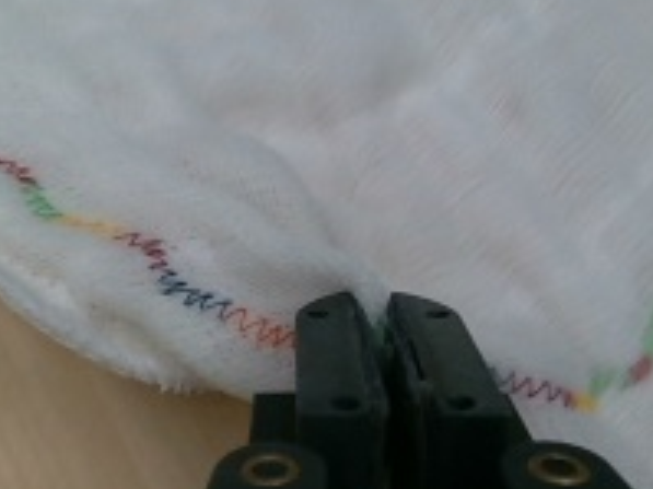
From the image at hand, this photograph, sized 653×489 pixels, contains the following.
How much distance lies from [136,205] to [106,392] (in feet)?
0.104

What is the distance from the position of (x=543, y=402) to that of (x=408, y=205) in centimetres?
4.6

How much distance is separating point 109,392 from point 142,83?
0.063 meters

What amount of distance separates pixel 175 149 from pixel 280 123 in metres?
0.025

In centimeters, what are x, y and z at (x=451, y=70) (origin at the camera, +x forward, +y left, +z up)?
(16.8, -2.8, 3.9)

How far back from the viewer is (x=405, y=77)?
0.164 m

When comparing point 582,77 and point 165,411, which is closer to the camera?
point 165,411

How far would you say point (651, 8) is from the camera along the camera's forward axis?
0.603ft

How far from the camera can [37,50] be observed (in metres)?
0.148

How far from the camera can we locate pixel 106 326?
0.106 m

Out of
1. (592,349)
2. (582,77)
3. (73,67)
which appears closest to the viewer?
(592,349)

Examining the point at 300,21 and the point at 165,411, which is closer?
the point at 165,411

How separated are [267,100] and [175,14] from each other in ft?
0.115

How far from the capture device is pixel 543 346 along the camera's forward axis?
12.2cm

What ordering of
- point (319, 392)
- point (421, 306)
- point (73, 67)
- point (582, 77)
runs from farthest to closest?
point (582, 77), point (73, 67), point (421, 306), point (319, 392)

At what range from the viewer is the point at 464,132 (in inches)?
6.11

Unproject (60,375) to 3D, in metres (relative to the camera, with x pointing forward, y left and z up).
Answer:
(0.121, 0.046, -0.023)

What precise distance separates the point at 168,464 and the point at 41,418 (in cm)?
2.3

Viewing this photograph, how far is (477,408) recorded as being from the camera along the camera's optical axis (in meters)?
0.075

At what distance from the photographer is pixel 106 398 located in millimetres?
117

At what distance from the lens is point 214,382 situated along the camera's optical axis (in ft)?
0.330

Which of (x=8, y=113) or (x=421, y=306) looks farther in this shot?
(x=8, y=113)

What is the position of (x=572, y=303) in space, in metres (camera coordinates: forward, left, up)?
(0.130, -0.045, -0.011)
